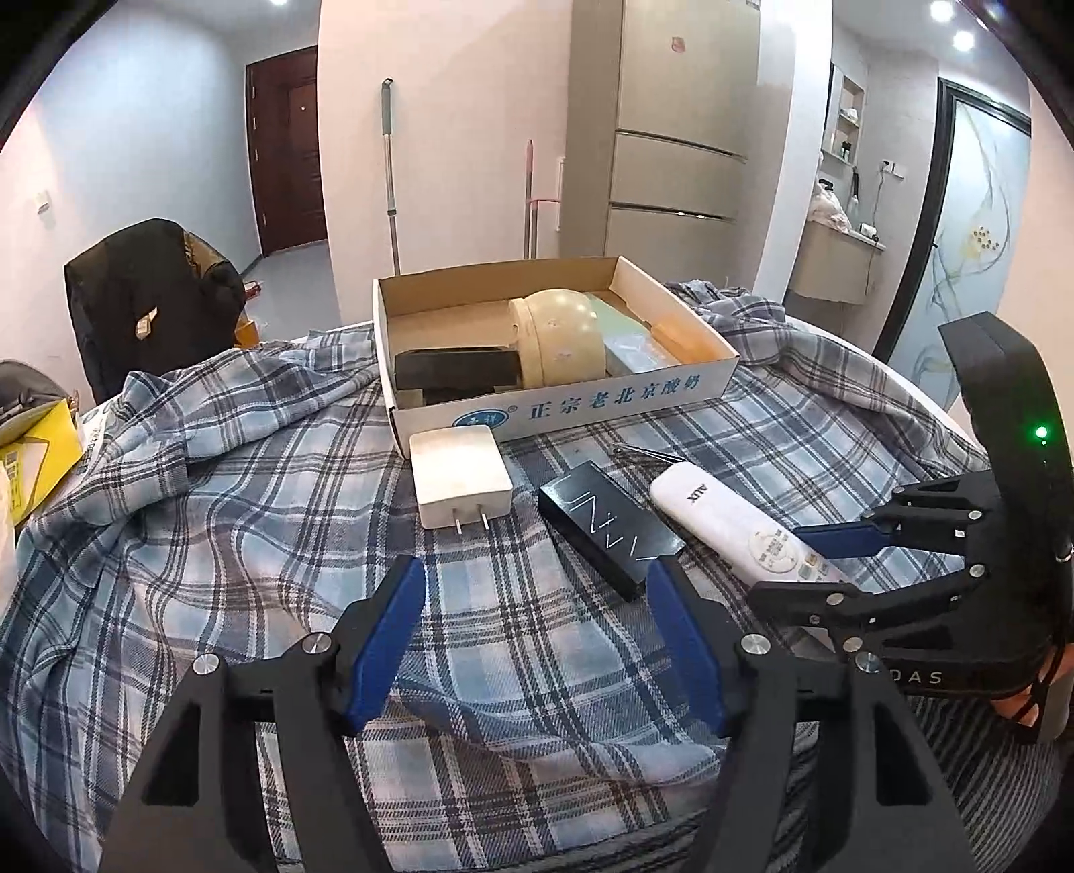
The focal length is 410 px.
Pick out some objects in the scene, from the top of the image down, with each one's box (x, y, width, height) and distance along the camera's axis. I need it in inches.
- cardboard box: [373, 257, 365, 200]; 13.9 in
- beige round container: [510, 289, 96, 100]; 8.5 in
- black box: [394, 347, 127, 58]; 8.6 in
- white power adapter: [409, 425, 104, 110]; 7.6 in
- black box: [538, 461, 147, 139]; 6.9 in

